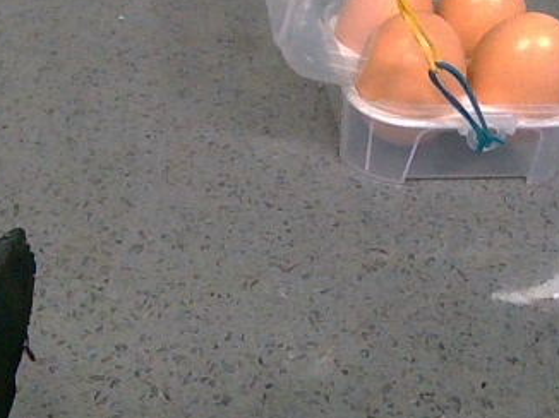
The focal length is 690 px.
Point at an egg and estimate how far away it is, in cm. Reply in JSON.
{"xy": [523, 65], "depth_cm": 25.5}
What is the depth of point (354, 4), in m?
0.28
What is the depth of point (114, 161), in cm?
27.4
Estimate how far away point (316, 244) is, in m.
0.24
